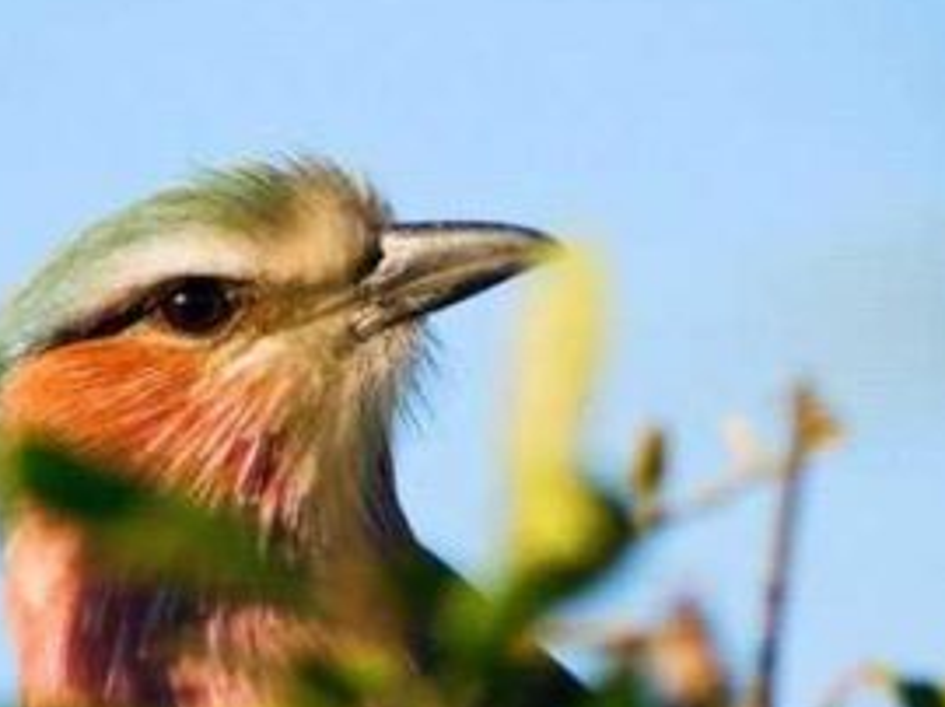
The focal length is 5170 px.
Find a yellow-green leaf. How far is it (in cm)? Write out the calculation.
Position in the image: (554, 425)
Edge pixels: (554, 572), (561, 253)
Size in the image = √((561 − 554)² + (572 − 253)²) = 319 px
Actual size ≈ 4.0 cm
Depth = focal length × actual size ÷ size in the image = 5170 × 4.0 ÷ 319 = 64.8 cm
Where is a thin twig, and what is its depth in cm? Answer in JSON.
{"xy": [782, 558], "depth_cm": 65.5}
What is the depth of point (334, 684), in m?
0.636
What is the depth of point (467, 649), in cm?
63.5
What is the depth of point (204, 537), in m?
0.622
